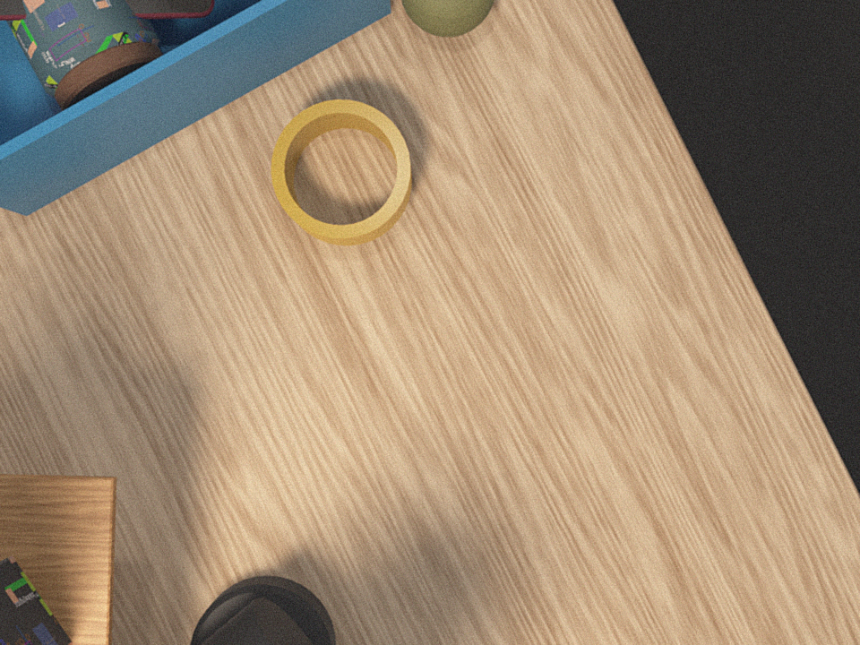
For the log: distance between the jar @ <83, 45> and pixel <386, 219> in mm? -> 221 mm
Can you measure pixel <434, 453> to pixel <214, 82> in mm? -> 297 mm
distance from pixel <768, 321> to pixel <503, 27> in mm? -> 284 mm
